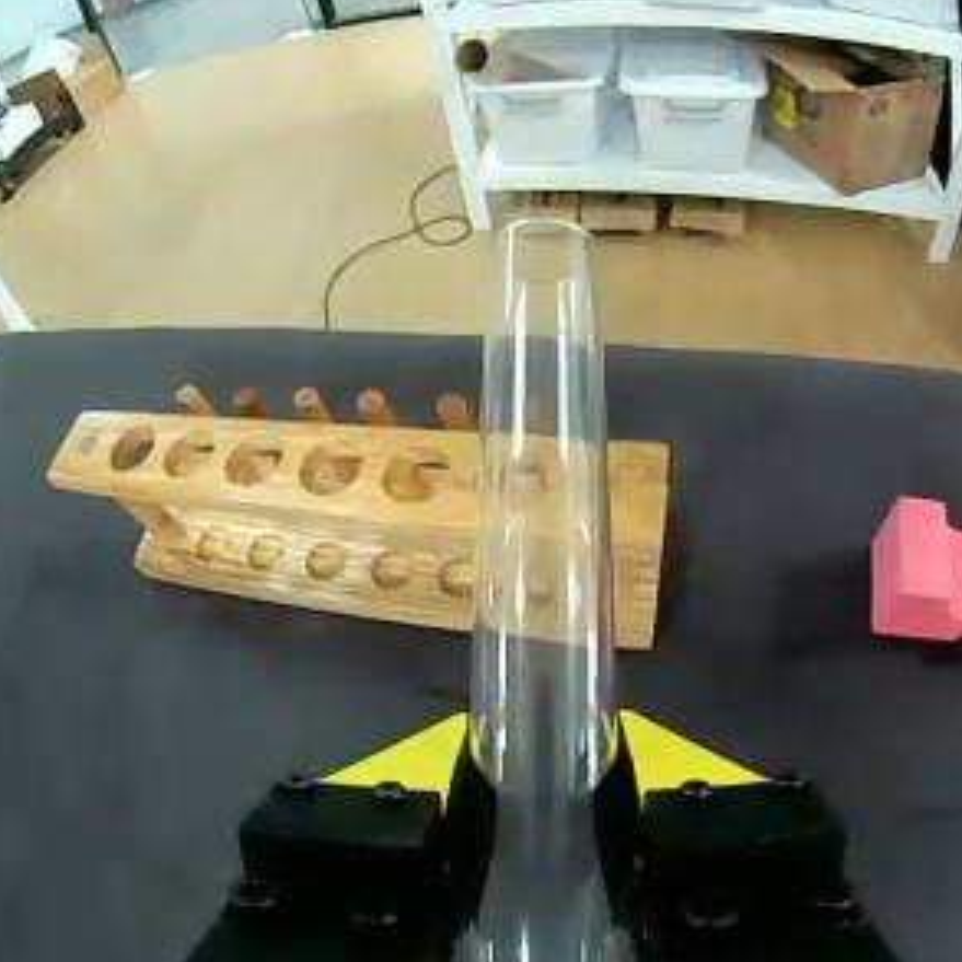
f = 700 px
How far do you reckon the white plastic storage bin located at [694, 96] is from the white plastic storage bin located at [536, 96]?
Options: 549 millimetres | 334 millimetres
334 millimetres
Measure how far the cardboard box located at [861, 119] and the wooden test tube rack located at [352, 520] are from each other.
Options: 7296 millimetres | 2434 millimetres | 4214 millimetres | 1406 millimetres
1406 millimetres
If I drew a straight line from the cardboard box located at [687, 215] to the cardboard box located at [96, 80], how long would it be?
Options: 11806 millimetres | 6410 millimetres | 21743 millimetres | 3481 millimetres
3481 millimetres
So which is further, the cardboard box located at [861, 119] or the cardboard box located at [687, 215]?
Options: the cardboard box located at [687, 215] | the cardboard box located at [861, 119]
the cardboard box located at [687, 215]
